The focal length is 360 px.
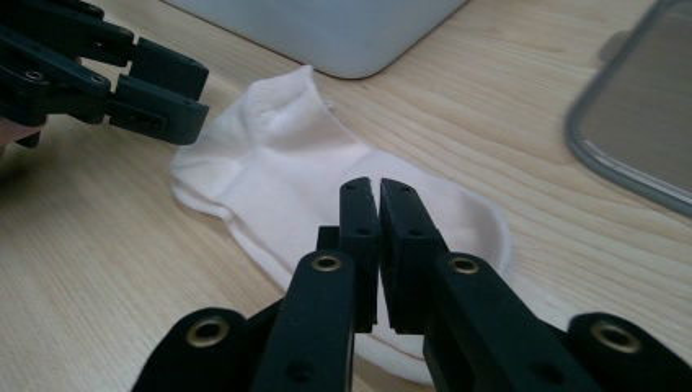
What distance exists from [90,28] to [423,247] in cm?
21.1

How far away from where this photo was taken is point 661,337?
0.137 metres

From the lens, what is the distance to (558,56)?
24.9 centimetres

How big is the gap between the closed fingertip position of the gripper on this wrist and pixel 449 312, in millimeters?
55

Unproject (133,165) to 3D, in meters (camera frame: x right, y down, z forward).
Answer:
(-0.128, -0.018, 0.212)

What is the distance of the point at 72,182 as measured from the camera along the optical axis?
20.7cm

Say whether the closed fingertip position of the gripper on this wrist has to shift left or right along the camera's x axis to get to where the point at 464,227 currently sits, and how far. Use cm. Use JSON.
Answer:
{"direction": "right", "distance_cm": 4.5}

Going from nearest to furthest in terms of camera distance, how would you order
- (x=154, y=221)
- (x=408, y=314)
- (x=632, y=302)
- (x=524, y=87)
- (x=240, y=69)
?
(x=408, y=314) < (x=632, y=302) < (x=154, y=221) < (x=524, y=87) < (x=240, y=69)

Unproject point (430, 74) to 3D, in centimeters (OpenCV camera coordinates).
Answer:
(5.9, -8.4, 24.6)

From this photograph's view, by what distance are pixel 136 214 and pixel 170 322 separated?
2.70 inches

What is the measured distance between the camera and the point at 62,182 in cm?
20.8

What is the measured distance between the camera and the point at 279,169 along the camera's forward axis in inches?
7.56

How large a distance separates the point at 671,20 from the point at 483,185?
0.220 meters

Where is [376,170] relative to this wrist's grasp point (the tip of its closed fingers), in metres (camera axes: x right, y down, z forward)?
(0.007, -0.020, 0.075)

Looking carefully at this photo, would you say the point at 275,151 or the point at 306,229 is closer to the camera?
the point at 306,229

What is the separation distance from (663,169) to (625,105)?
0.050 metres

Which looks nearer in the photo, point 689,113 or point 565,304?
point 565,304

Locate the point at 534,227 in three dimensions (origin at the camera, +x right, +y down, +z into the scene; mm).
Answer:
(90, 15, 169)

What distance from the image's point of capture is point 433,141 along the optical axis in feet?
0.680

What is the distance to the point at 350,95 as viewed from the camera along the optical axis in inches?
9.36

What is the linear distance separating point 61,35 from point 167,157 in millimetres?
77

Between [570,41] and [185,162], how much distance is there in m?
0.279

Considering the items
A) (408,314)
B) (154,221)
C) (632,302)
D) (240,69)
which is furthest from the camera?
(240,69)

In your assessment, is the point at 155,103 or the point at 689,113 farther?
the point at 689,113

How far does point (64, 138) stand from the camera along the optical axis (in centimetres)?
23.1

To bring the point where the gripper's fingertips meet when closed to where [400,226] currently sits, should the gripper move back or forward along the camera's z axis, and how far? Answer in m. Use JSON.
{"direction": "back", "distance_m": 0.037}

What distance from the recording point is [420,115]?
0.221 m
